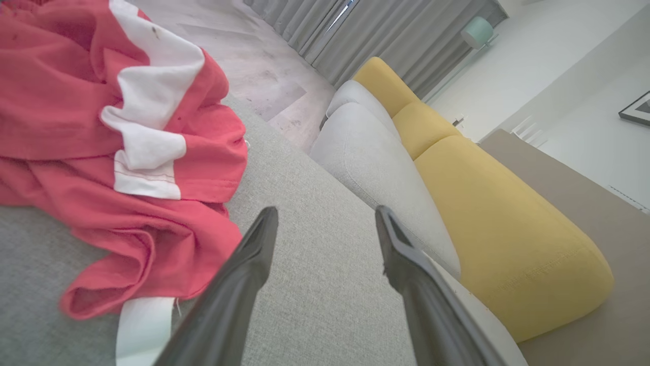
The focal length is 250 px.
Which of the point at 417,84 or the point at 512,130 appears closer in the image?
the point at 512,130

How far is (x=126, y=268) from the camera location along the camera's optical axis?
0.136 meters

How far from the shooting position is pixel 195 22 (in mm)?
1534

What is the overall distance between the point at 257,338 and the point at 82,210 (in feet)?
0.439

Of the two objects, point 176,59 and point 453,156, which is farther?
point 453,156

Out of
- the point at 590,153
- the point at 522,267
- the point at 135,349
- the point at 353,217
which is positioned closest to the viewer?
the point at 135,349

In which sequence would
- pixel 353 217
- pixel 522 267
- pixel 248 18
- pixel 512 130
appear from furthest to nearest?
pixel 248 18 > pixel 512 130 > pixel 522 267 > pixel 353 217

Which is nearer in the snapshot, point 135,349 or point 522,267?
point 135,349

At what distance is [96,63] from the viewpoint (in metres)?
0.145

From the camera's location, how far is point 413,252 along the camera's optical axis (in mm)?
90

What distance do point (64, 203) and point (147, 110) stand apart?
0.228 ft

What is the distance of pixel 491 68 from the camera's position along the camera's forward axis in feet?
7.894

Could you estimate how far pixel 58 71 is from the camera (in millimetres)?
130

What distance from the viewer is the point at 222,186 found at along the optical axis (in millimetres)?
197

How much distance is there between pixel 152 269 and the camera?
14.3 centimetres

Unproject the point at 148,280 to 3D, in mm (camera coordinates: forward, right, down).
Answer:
(139, -101, 49)

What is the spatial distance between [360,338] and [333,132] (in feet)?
2.911

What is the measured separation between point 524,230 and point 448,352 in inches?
37.50

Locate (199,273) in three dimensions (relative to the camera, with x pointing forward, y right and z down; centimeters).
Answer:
(16.1, -8.2, 5.2)

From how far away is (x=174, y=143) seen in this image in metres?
0.156

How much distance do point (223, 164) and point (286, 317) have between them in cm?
13.2

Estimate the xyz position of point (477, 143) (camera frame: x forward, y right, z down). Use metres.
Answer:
(1.833, 1.140, -0.381)

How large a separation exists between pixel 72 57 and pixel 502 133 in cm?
212.1
